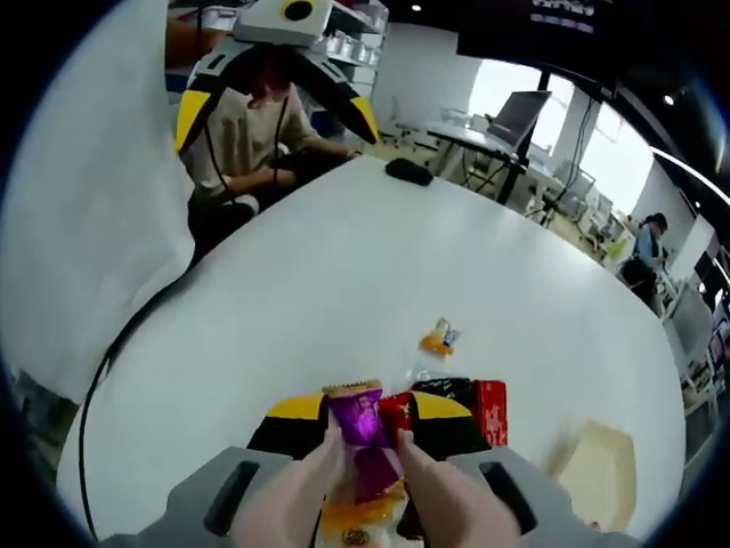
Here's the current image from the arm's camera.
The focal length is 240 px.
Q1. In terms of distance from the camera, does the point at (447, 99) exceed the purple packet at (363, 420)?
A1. yes

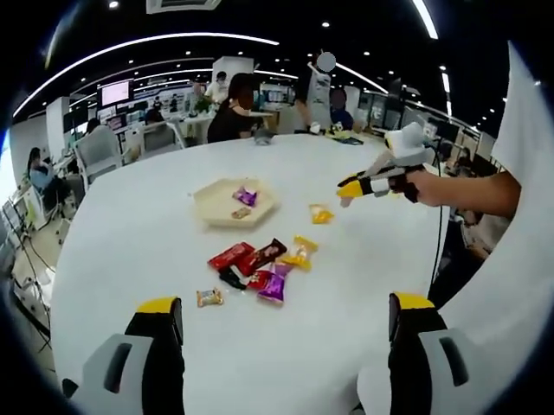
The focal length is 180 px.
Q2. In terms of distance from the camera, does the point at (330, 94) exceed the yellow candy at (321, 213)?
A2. yes

